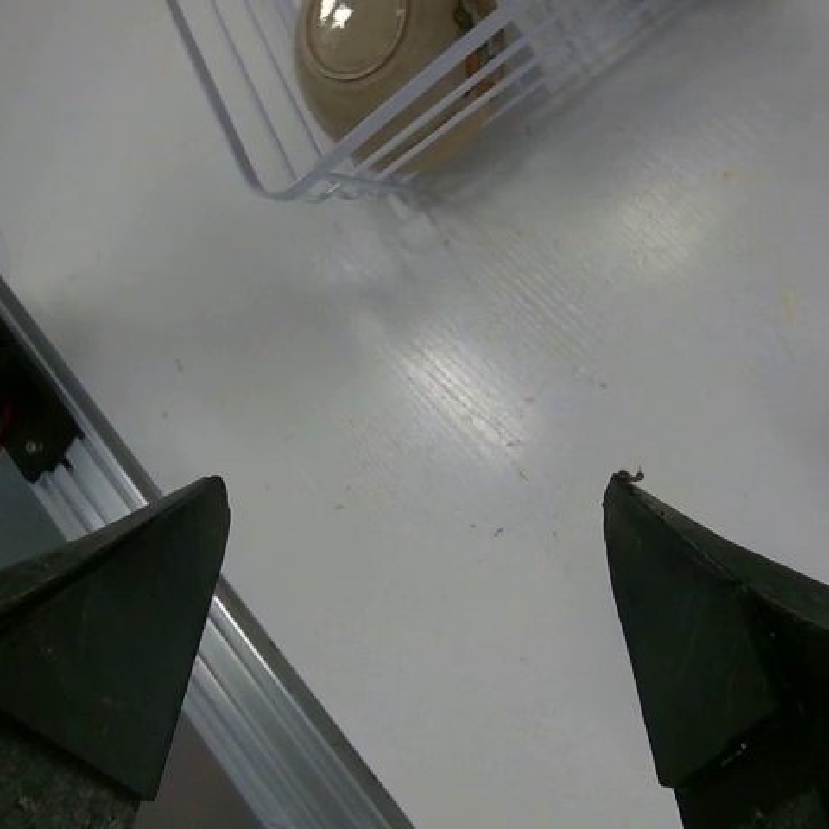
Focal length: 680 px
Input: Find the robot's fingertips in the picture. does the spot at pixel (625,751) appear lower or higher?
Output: lower
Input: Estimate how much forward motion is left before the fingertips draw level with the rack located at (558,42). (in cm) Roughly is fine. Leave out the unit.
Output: 30
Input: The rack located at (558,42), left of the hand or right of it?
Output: right
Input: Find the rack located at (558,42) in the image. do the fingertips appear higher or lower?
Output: lower
